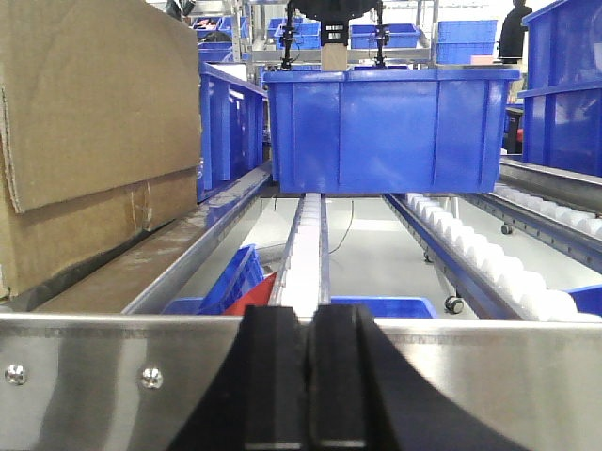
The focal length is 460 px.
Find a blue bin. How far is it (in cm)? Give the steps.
Location: (391, 127)
Endpoints: (271, 130), (502, 130)
Size in the image = 502 - 271 = 231 px
Actual size: about 33.0 cm
Distance from the camera = focal length * actual size / size in the image = 460 * 33.0 / 231 = 65.7 cm
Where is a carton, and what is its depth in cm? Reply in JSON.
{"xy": [89, 121], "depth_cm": 30.8}
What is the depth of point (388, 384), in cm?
8.2
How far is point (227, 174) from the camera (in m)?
0.790
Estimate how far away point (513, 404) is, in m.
0.197
